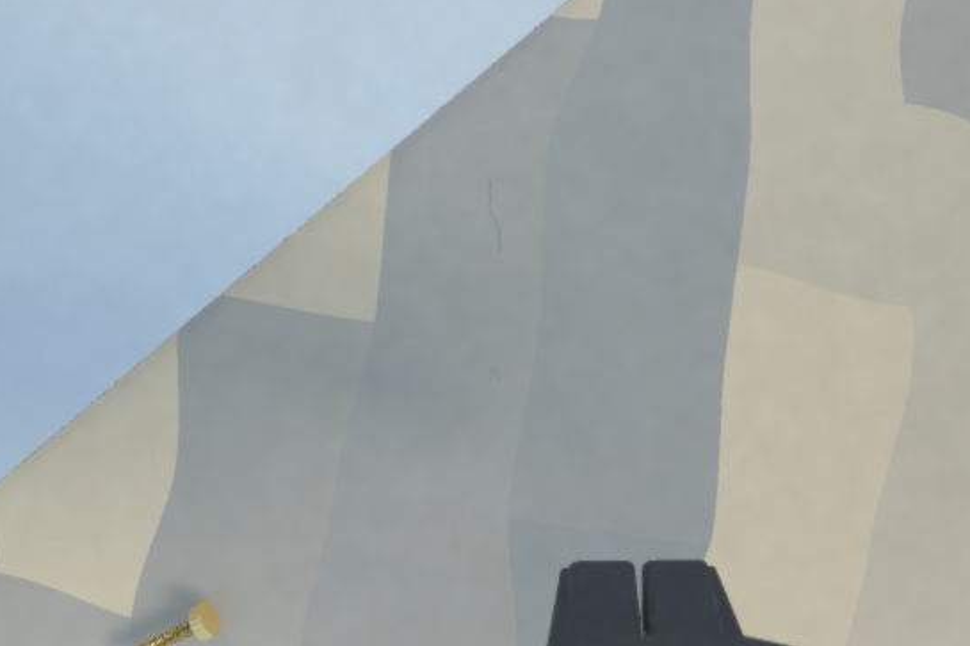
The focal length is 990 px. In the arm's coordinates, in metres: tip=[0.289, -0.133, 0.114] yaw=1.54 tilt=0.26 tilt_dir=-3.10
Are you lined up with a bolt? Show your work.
Bolt: pixel (196, 625)
Spot straight below the gripper: (628, 516)
Gap right in the picture ~ -0.084 m
Gap up in the picture ~ -0.019 m
Picture right, in the arm's axes = (cos(yaw), sin(yaw)) = (cos(1.54), sin(1.54)) = (0.031, 1.000)
Picture up, in the arm's axes = (-sin(yaw), cos(yaw)) = (-1.000, 0.031)
Move = gap right * picture right + gap up * picture up = -0.084 * (0.031, 1.000) + (-0.019) * (-1.000, 0.031) = (0.016, -0.085) m
Goal = tip + move = (0.289, -0.133) + (0.016, -0.085) = (0.305, -0.218) m
Distance to move = sqrt(0.016**2 + (-0.085)**2) = 0.086 m
Lined up (within 0.02 m)? 0.086 >= 0.02, so no
